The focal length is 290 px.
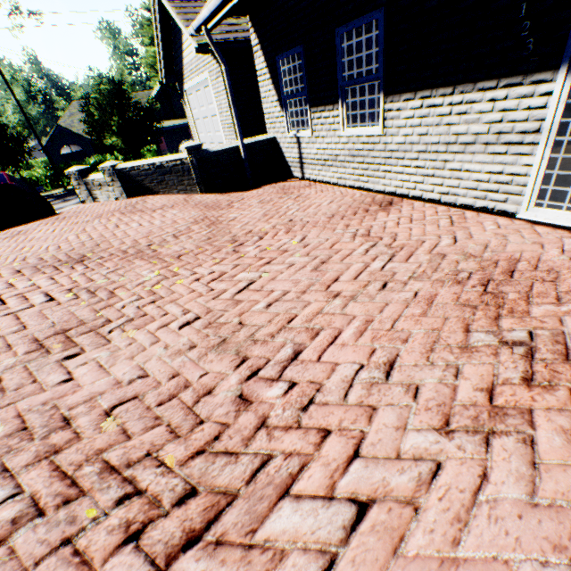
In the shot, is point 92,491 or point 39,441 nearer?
point 92,491

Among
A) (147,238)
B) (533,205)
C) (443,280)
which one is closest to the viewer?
(443,280)

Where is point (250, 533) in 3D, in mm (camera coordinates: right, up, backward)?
(-166, -1168, -1347)

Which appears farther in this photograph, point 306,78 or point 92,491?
point 306,78

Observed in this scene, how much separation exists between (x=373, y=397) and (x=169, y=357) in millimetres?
1646

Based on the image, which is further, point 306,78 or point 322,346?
point 306,78

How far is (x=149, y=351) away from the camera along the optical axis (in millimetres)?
2488

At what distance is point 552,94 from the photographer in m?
2.94

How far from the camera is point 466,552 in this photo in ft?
3.91

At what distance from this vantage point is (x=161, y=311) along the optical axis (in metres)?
2.99

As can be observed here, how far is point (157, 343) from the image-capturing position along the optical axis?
8.46 ft

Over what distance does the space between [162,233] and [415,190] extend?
4379 millimetres

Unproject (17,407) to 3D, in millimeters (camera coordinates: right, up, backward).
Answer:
(-2008, -912, -2139)

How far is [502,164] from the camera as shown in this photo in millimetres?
3566

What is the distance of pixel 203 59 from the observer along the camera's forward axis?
9398 mm

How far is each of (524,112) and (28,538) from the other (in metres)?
5.39

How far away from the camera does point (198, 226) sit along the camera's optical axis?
516 centimetres

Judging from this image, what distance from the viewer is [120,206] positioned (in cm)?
690

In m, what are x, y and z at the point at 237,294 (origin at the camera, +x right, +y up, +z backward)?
(-0.52, -0.10, -3.11)

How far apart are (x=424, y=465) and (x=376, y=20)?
19.6ft

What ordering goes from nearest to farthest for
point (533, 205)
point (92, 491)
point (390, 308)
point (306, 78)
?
point (92, 491) → point (390, 308) → point (533, 205) → point (306, 78)

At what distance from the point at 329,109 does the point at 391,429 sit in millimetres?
5860

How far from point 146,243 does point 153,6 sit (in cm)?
1032
